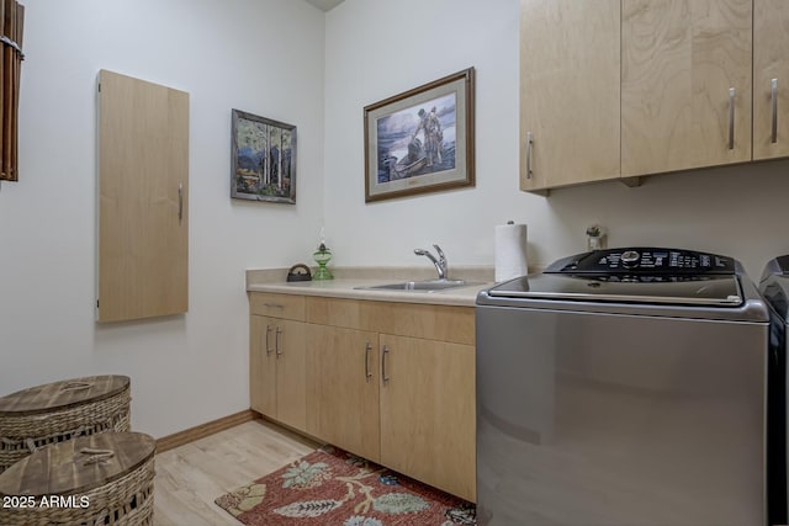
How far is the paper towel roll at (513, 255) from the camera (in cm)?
181.0
